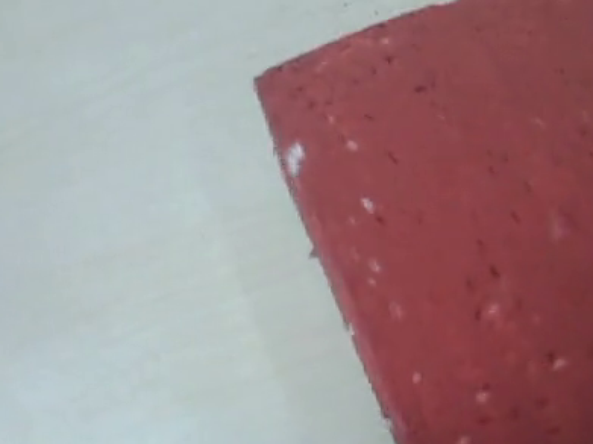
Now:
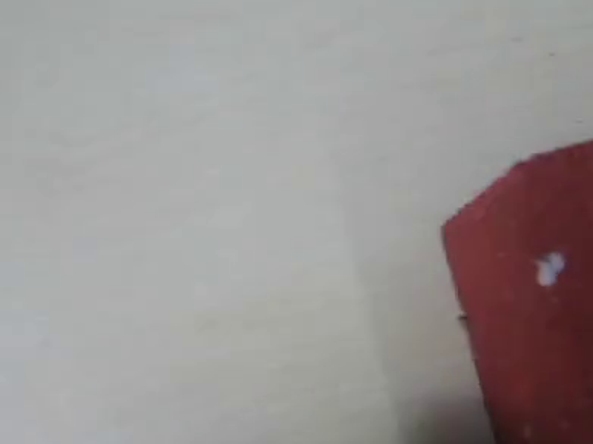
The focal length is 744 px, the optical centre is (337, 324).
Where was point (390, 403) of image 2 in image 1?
[246, 319]
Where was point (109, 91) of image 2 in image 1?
[12, 92]
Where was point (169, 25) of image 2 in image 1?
[57, 36]
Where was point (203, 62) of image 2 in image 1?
[85, 61]
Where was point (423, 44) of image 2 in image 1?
[263, 23]
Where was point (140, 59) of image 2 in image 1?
[35, 65]
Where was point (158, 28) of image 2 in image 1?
[49, 39]
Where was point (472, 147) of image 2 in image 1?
hidden
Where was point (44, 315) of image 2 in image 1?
out of view
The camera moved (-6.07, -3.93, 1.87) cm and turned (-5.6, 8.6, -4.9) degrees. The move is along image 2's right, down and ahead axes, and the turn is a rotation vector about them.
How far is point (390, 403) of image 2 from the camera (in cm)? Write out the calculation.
In image 1: (246, 319)
Lens distortion: small
Corrected for the turn = (246, 319) rotated by (5.6, -8.6, 4.9) degrees = (133, 232)
Disparity in x = 133 - 390 = -257 px
Pixels from centre = 133 - 337 = -204 px
Depth = (focal length · move right - pixels from centre · move ahead) / disparity = (744 · (-6.07) - (-204) · 1.87) / (-257) = (-4516.08 - (-381.48)) / (-257) = -4134.6 / (-257) = 16.1 cm
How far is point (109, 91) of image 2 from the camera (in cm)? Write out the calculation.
In image 1: (12, 92)
Lens distortion: small
Corrected for the turn = (12, 92) rotated by (5.6, -8.6, 4.9) degrees = (-120, -50)
Disparity in x = -120 - 109 = -229 px
Pixels from centre = -120 - 337 = -457 px
Depth = (focal length · move right - pixels from centre · move ahead) / disparity = (744 · (-6.07) - (-457) · 1.87) / (-229) = (-4516.08 - (-854.59)) / (-229) = -3661.49 / (-229) = 16.0 cm
